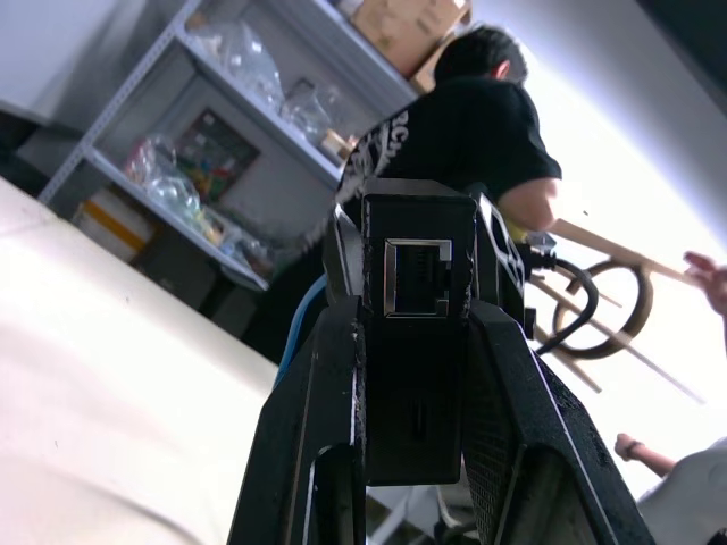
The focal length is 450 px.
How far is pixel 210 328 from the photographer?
71.1 cm

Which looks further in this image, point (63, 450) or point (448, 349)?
point (63, 450)

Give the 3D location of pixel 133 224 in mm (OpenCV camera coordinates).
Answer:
(-722, -161, 1402)

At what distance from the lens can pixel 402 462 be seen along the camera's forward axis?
9.2 cm

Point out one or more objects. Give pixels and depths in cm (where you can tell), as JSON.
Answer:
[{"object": "box", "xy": [416, 341], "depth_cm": 8.8}, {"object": "person", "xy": [456, 124]}]

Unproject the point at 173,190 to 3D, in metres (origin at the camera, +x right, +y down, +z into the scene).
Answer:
(-0.575, -0.259, 1.354)

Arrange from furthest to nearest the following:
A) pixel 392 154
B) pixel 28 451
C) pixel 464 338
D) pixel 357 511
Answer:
pixel 392 154
pixel 28 451
pixel 464 338
pixel 357 511

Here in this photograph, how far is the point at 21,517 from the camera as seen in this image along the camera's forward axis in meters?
0.227

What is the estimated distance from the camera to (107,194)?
4.539ft

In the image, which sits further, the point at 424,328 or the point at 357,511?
the point at 424,328

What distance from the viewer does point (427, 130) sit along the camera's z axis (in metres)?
0.863

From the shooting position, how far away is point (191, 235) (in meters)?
1.334

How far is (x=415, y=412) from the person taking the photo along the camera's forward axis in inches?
3.49

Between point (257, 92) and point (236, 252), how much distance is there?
1.721 feet

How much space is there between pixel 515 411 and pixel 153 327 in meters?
0.562

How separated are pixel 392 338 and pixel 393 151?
2.748 ft

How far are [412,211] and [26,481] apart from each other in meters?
0.281

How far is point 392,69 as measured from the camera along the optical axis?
1.365 metres
